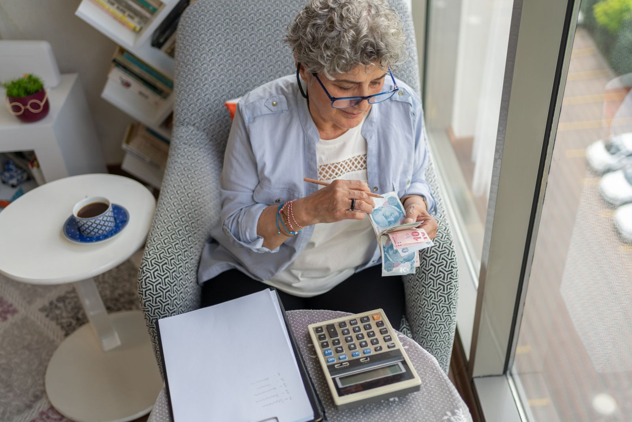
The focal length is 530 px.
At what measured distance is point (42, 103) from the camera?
6.39ft

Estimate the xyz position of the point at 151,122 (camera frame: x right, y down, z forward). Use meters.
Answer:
(-0.69, -0.37, 2.25)

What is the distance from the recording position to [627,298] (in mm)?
957

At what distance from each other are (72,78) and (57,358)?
1.18 meters

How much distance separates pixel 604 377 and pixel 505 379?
532 mm

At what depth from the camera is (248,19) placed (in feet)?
5.31

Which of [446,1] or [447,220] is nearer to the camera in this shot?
[447,220]

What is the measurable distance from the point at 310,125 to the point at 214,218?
1.33ft

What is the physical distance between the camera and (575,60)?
3.35ft

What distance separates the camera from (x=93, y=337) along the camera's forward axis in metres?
1.91

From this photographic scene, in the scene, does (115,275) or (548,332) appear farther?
(115,275)

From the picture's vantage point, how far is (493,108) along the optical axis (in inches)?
70.9

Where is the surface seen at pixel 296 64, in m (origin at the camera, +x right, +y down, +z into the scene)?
(-0.06, -0.42, 1.52)

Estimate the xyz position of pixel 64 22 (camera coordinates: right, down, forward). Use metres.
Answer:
(-1.05, -0.78, 2.22)

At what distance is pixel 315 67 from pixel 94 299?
1079mm

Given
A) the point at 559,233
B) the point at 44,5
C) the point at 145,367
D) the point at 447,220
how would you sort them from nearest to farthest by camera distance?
the point at 559,233, the point at 447,220, the point at 145,367, the point at 44,5

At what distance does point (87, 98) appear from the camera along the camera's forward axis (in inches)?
96.3

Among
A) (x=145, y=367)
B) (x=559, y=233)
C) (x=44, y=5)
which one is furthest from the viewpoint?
(x=44, y=5)

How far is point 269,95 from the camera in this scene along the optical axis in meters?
1.33

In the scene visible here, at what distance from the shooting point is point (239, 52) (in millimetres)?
1626

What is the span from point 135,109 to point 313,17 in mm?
1323

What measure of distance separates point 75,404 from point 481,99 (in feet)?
5.64

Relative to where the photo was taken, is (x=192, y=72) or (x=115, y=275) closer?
(x=192, y=72)
